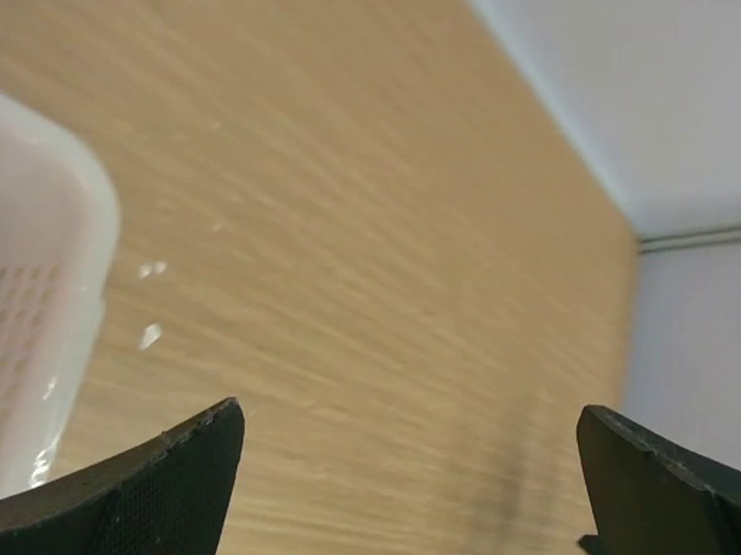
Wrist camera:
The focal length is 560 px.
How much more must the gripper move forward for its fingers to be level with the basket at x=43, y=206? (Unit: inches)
around 4.5 inches
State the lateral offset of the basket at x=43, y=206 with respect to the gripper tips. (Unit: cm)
15.7 centimeters to the left
